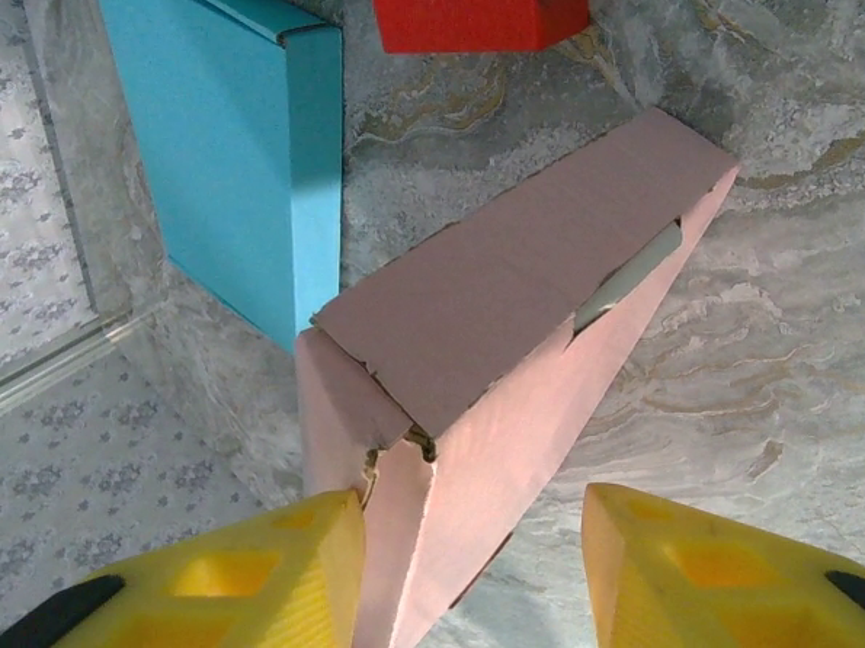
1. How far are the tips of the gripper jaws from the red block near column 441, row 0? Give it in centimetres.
14.1 centimetres
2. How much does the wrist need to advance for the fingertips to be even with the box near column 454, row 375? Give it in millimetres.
13 millimetres
